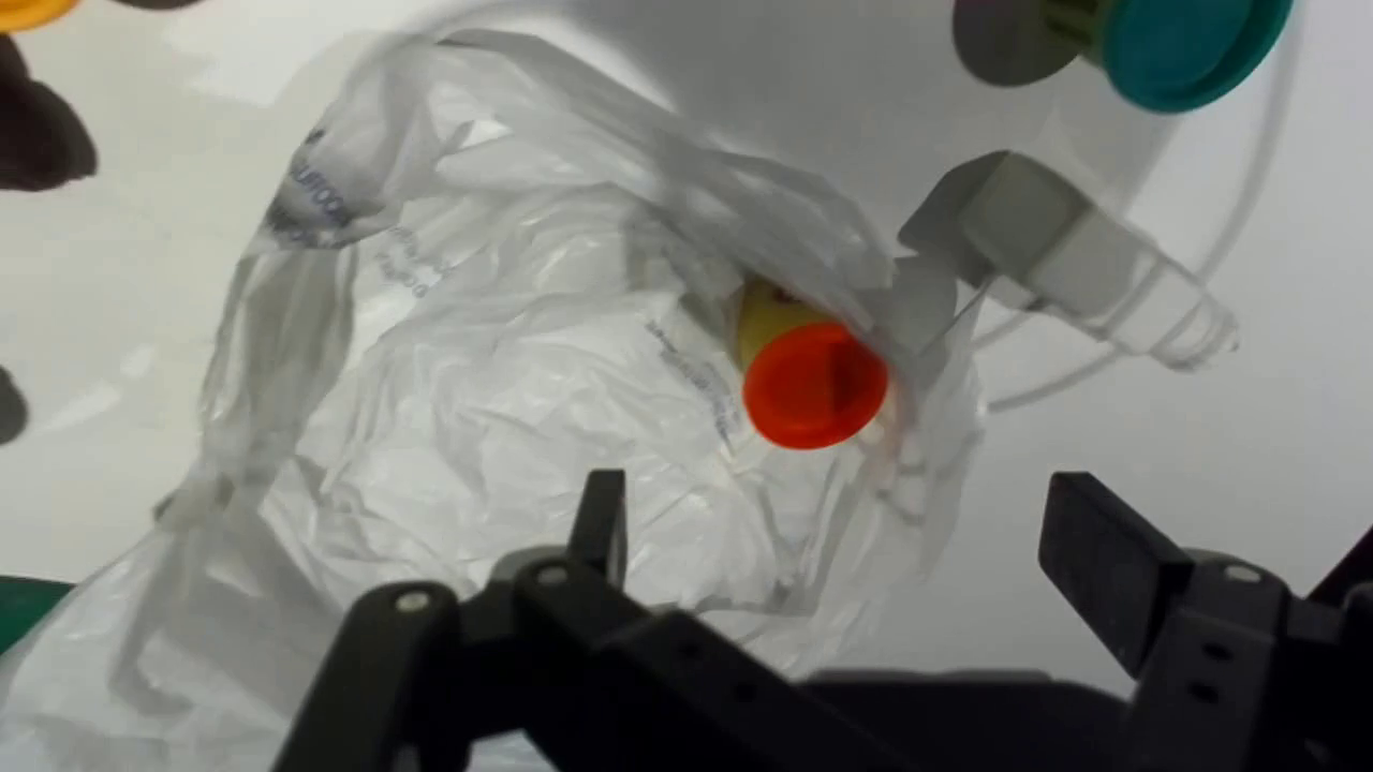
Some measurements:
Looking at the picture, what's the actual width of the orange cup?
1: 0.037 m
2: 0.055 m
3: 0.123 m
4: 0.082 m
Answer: 2
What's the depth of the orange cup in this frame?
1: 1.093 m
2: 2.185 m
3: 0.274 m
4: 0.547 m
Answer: 3
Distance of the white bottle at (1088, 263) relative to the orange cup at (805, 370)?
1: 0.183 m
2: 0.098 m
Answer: 2
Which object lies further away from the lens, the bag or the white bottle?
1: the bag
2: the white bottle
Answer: 1
